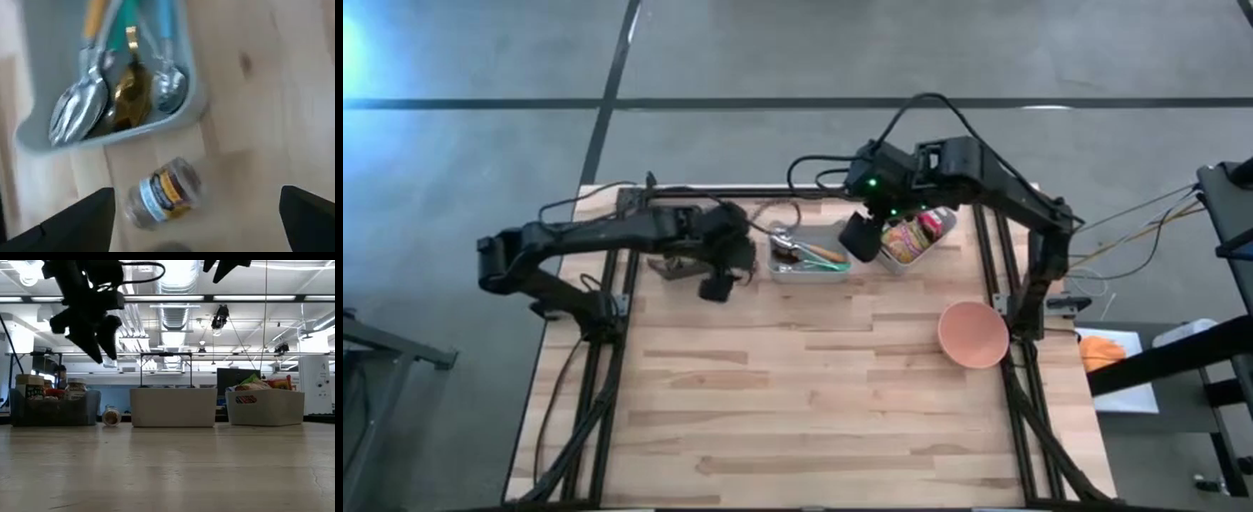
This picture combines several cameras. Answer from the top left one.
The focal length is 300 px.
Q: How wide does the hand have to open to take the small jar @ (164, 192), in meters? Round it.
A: 0.04 meters.
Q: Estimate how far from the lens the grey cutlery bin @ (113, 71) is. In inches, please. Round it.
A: 10 inches.
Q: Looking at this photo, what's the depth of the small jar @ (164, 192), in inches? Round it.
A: 9 inches.
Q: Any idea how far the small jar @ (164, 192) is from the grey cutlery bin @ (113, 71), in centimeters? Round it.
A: 11 centimeters.
